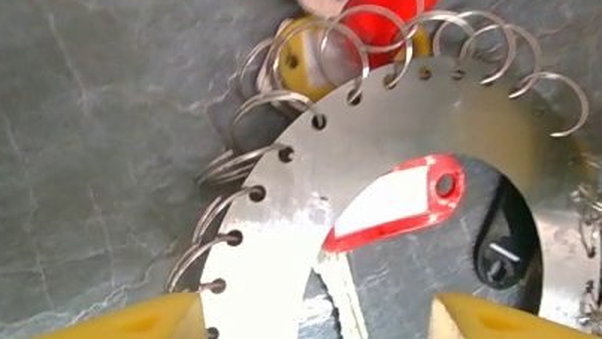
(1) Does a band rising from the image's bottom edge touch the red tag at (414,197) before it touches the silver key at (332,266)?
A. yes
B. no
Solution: B
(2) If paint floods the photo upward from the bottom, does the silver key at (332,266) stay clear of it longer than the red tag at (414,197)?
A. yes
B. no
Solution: B
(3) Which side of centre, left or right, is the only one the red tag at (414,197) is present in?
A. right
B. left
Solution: A
